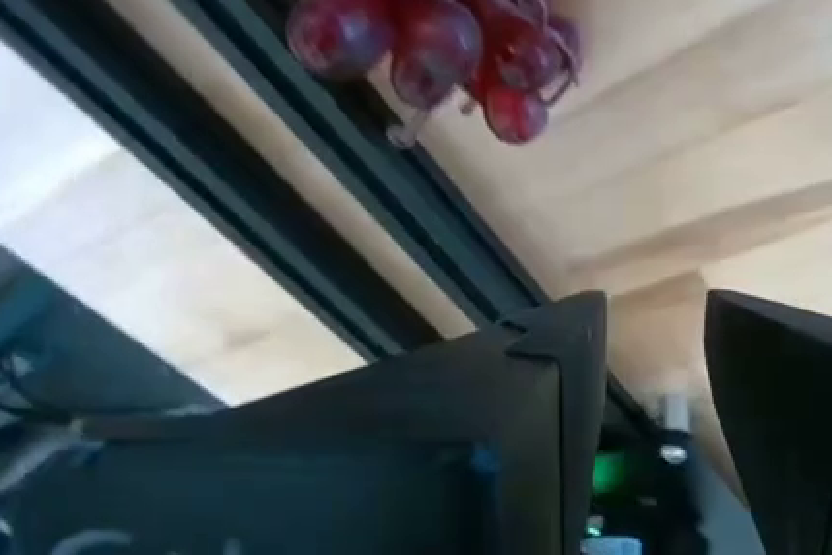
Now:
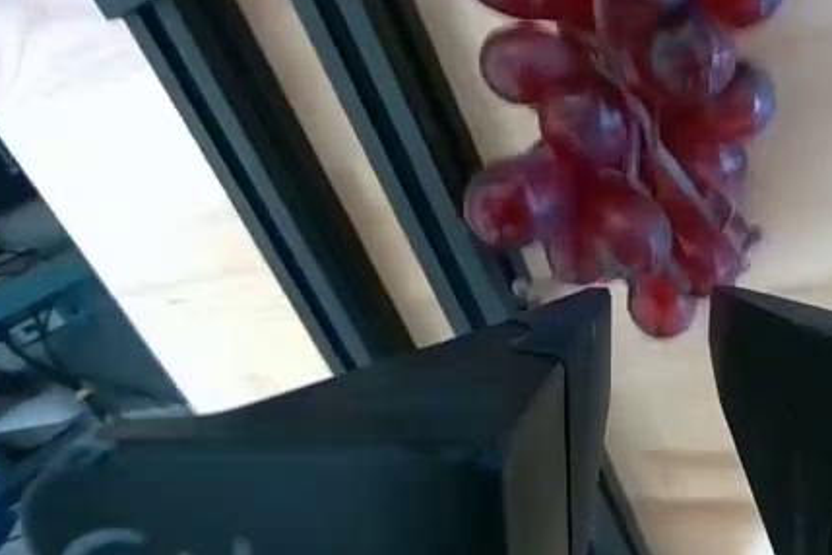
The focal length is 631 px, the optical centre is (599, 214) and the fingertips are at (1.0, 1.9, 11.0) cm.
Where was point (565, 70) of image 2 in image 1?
out of view
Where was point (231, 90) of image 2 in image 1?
[69, 24]
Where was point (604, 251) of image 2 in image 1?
[427, 60]
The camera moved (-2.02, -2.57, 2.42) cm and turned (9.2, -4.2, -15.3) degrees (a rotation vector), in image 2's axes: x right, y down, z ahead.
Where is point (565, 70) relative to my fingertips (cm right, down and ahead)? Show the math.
Match in image 1: out of view, so can't triangulate
Estimated depth ≈ 11.4 cm
Right of the camera = (x - centre x) · depth / focal length = (565 - 599) · 11.4 / 631 = -0.6 cm
Down from the camera = (y - centre y) · depth / focal length = (70 - 214) · 11.4 / 631 = -2.6 cm
From the fingertips = (right, down, depth) - fingertips = (-0.6, -2.6, 11.4) - (1.0, 1.9, 11.0) = (-1.6, -4.5, 0.4) cm
Is that point where the fingertips would close? no
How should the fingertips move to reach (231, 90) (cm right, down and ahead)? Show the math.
Match in image 1: (69, 24)
Lens distortion: small
Corrected for the turn = (69, 24) rotated by (-9.2, 4.2, 15.3) degrees = (214, 23)
Parallax in y = 23 - 90 = -67 px
Pixels from centre = 23 - 214 = -191 px
Depth = (focal length · move down - pixels from centre · move ahead) / parallax = (631 · (-2.57) - (-191) · 2.42) / (-67) = (-1621.67 - (-462.22)) / (-67) = -1159.45 / (-67) = 17.3 cm
Right of the camera = (x - centre x) · depth / focal length = (231 - 599) · 17.3 / 631 = -10.1 cm
Down from the camera = (y - centre y) · depth / focal length = (90 - 214) · 17.3 / 631 = -3.4 cm
From the fingertips = (right, down, depth) - fingertips = (-10.1, -3.4, 17.3) - (1.0, 1.9, 11.0) = (-11.1, -5.3, 6.3) cm
Is that point where the fingertips would close? no
